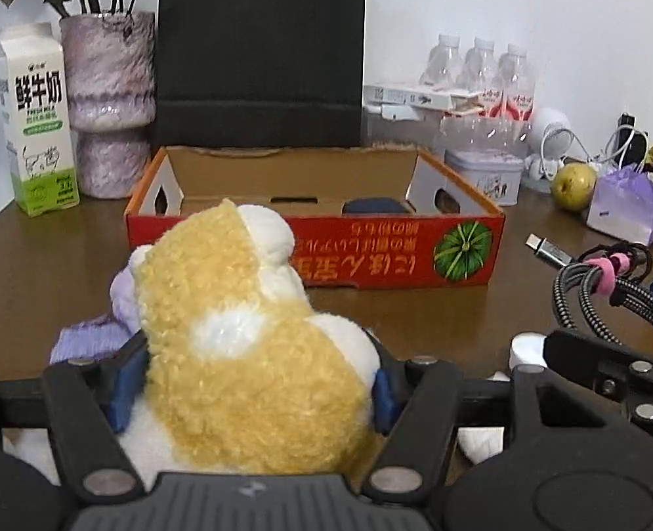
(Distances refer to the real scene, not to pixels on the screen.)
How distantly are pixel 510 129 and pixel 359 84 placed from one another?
285 mm

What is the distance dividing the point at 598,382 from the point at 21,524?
0.545 feet

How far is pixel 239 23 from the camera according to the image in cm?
52.6

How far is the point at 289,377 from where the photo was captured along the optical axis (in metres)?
0.106

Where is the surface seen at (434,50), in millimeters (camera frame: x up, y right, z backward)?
(319, 173, -679)

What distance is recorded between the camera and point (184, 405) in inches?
4.18

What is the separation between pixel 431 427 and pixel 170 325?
72 millimetres

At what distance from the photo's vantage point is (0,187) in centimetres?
65.5

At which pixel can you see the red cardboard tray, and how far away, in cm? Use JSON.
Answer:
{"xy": [394, 251], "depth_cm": 41.5}

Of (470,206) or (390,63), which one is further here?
(390,63)

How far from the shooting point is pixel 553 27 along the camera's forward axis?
0.698 meters

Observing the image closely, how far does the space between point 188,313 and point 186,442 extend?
3.4 cm

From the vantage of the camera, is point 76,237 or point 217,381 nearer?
point 217,381

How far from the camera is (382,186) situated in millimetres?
630

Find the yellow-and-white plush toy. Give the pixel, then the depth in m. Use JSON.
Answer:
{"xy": [250, 352], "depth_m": 0.111}

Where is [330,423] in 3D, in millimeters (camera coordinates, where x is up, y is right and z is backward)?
(-35, 2, -105)

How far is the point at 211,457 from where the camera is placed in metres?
0.101

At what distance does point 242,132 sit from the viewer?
1.911 ft

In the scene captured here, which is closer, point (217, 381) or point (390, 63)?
point (217, 381)
